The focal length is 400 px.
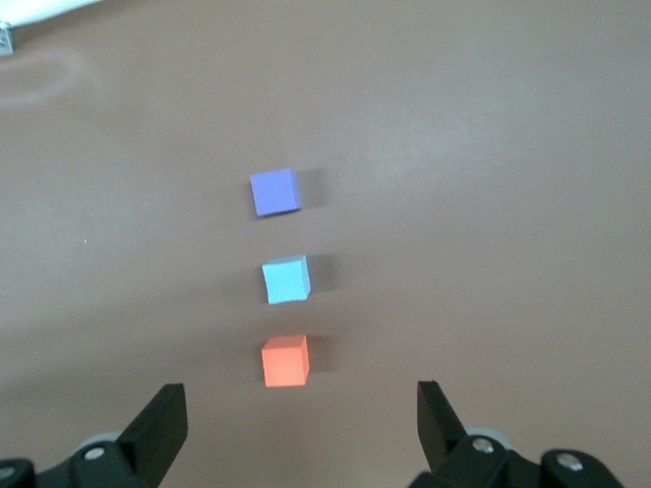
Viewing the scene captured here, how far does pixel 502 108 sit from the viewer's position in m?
0.58

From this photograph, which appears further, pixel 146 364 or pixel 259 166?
pixel 146 364

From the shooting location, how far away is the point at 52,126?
64.7 cm

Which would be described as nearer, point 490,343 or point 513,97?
point 513,97

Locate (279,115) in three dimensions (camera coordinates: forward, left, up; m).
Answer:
(0.614, 0.076, 0.204)

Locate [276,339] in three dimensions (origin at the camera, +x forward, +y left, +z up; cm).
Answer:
(65.5, 8.6, -15.6)

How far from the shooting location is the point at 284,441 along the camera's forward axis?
2.274 feet

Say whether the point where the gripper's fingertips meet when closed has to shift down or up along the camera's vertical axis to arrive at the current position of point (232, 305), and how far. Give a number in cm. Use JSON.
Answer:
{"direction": "down", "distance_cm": 4.2}

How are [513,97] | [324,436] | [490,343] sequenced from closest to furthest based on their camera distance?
1. [513,97]
2. [490,343]
3. [324,436]

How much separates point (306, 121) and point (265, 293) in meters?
0.29

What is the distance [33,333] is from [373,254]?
627 mm

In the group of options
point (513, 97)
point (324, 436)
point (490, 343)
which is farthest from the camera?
point (324, 436)

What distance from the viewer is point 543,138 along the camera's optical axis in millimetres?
587

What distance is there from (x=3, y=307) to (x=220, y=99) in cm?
54.4

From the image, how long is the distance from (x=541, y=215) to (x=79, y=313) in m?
0.79

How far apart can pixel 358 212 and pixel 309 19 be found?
0.30m

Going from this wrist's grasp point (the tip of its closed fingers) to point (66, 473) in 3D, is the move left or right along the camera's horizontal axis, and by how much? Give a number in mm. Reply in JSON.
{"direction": "left", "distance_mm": 56}

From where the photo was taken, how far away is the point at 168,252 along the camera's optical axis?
0.66 metres

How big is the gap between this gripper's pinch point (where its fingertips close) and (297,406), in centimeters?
56.4

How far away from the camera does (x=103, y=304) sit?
68.5cm

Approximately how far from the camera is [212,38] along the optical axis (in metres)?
0.60

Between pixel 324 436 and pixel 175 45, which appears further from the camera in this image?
pixel 324 436

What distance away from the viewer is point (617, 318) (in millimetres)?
615

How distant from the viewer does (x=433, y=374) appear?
653 mm

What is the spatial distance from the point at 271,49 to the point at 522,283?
53.5cm

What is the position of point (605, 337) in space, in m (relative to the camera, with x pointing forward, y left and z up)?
(0.621, -0.442, -0.146)

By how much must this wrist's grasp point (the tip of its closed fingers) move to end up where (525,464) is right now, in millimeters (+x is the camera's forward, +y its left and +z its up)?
(-60, -63, 1)
